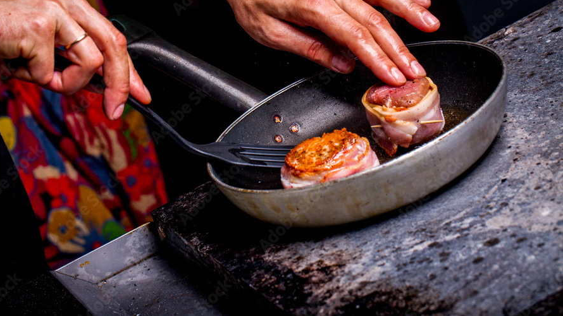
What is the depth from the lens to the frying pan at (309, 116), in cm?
133.1
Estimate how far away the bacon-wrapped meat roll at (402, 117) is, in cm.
129.9
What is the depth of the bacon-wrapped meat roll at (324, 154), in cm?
126.3
